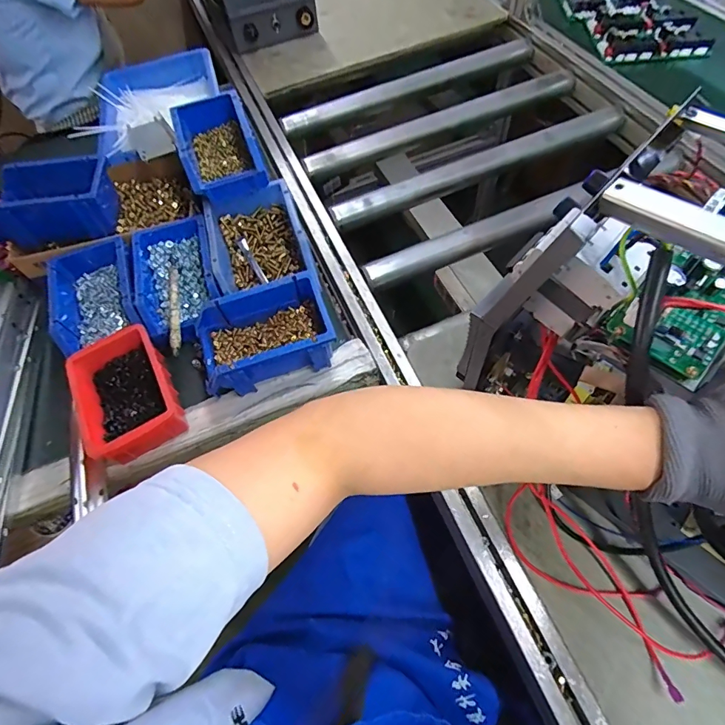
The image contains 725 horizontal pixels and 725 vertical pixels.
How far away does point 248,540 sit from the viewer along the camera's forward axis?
20.9 cm

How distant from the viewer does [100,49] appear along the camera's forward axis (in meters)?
0.965

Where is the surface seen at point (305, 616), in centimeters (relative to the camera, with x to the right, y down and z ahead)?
(-6.6, 29.7, 49.4)

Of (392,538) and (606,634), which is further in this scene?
(392,538)

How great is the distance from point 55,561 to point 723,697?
0.524 m

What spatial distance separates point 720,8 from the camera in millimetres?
872

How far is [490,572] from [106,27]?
1.302 m

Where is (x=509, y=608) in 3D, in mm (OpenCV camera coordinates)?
(144, 242, 415)

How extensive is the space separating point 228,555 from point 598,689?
1.266 ft

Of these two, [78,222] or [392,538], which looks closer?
[392,538]

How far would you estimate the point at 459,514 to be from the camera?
46.1 cm

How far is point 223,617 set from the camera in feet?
0.659

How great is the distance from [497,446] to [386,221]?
46.80 inches

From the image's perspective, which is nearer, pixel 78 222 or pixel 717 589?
pixel 717 589

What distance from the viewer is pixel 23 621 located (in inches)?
5.97

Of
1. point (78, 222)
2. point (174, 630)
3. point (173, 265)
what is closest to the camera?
point (174, 630)

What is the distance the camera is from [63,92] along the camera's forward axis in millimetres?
944

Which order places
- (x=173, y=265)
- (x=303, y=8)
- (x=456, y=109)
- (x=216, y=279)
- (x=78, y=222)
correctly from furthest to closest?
(x=303, y=8) > (x=456, y=109) > (x=78, y=222) > (x=173, y=265) > (x=216, y=279)

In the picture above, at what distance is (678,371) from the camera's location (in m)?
0.267

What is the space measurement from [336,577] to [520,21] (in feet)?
3.884

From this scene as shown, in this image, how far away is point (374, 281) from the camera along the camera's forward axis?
25.95 inches

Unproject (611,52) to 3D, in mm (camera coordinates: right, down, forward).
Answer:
(493, -613, 836)
